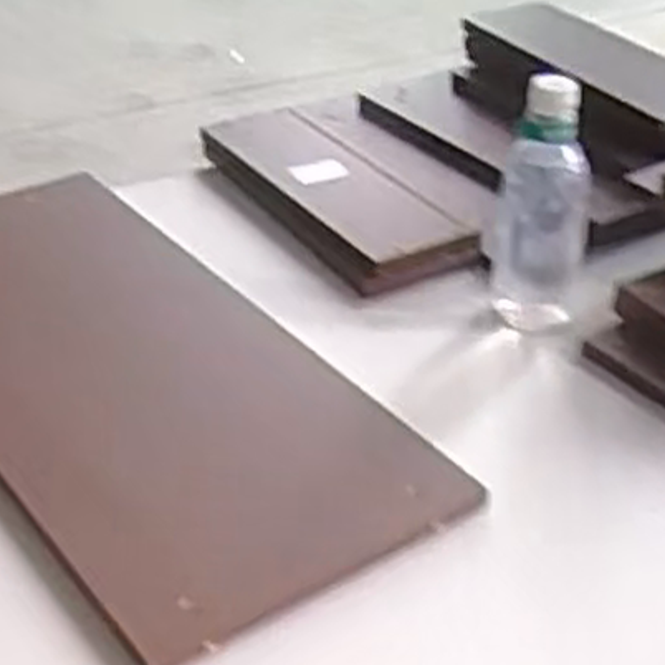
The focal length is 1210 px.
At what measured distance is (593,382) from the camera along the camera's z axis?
1.14m

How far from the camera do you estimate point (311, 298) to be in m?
1.28

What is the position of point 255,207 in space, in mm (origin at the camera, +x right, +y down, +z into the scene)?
(-87, -142, 1380)

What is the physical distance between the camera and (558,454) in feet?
3.38

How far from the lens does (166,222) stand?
4.476 ft

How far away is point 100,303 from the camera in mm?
1254

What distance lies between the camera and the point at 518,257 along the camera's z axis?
1.32 metres

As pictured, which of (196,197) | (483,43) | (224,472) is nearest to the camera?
(224,472)

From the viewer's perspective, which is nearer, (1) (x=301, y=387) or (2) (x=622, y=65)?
(1) (x=301, y=387)

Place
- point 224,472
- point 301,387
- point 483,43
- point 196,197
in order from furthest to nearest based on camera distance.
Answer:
point 483,43 → point 196,197 → point 301,387 → point 224,472

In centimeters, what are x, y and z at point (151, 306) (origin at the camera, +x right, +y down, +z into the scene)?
(-18.6, -2.6, 125.3)

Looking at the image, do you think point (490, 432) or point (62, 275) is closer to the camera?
point (490, 432)

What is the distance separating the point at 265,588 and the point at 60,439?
10.65 inches

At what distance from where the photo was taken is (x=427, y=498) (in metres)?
0.97

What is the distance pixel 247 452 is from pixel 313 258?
0.33m

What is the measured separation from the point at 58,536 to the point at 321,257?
48.5 cm

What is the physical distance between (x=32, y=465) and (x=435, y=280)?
45.8 cm

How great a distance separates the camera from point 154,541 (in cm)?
94.2

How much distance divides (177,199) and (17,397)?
35.5 centimetres

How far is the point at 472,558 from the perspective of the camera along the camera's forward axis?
3.082 ft

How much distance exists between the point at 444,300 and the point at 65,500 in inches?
17.96

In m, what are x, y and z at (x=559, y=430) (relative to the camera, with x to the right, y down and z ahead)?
(0.199, 0.086, 1.058)

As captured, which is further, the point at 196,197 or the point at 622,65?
the point at 622,65
